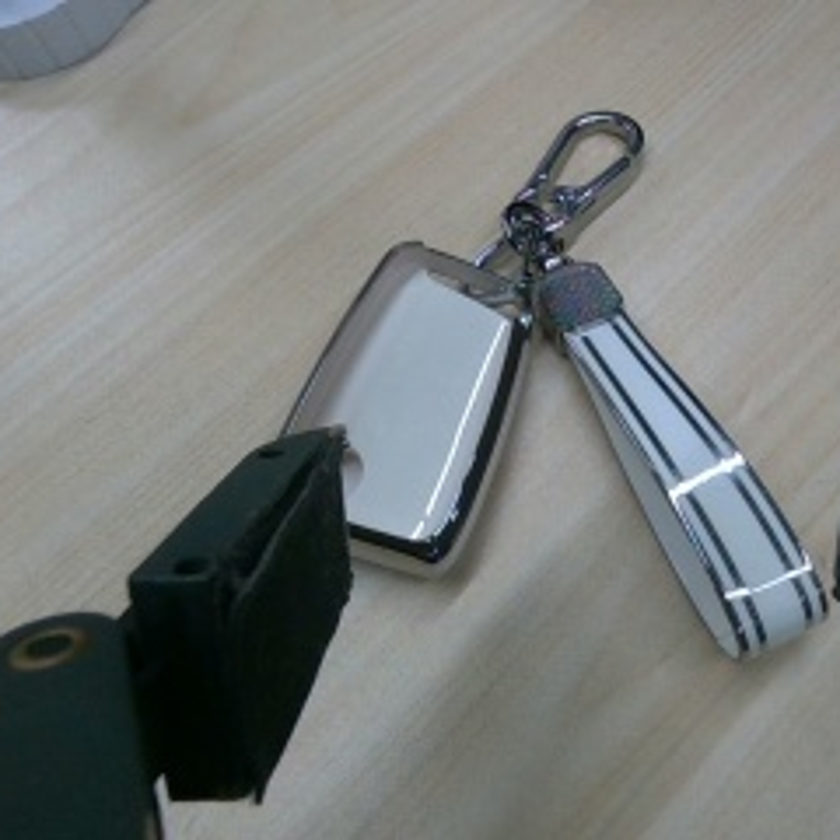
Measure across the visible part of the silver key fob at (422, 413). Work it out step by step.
Physical size ≈ 4.1 cm
Opposite edges: (313, 373), (500, 442)
Apparent size = √((500 - 313)² + (442 - 373)²) = 199 px
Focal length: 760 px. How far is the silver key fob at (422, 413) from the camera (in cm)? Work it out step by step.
Distance from the camera = focal length × physical size / apparent size = 760 × 4.1 / 199 = 15.7 cm
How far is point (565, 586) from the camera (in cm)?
14.8
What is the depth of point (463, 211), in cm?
19.0
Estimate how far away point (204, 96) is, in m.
0.211
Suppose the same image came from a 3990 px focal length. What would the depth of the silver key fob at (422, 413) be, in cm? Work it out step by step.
Distance from the camera = focal length × physical size / apparent size = 3990 × 4.1 / 199 = 82.2 cm
